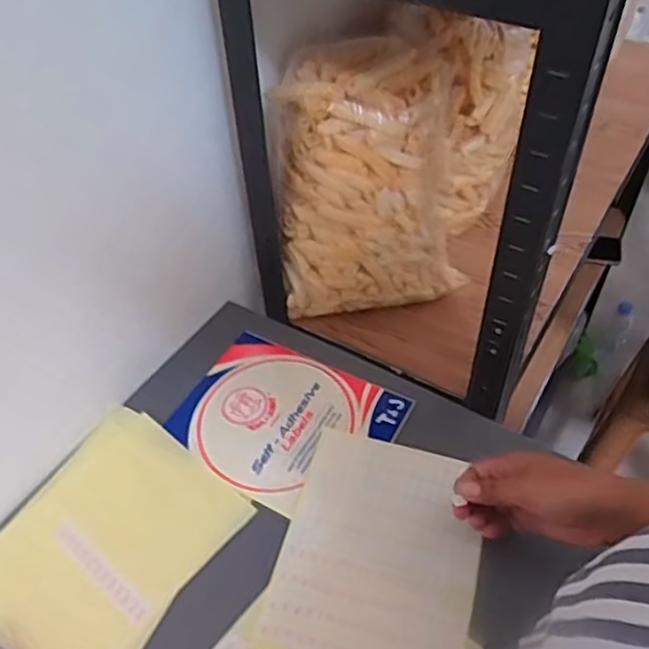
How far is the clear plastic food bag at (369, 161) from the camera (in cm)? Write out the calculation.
Edge pixels: (367, 36), (367, 308)
Actual size ≈ 28.5 cm
Size in the image = 308 - 36 = 272 px
Focal length ≈ 660 px
Depth = focal length × actual size / size in the image = 660 × 28.5 / 272 = 69.2 cm
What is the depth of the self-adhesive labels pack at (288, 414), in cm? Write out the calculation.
Edge pixels: (248, 333), (374, 438)
Actual size ≈ 16.4 cm
Size in the image = √((374 - 248)² + (438 - 333)²) = 164 px
Depth = focal length × actual size / size in the image = 660 × 16.4 / 164 = 66.0 cm
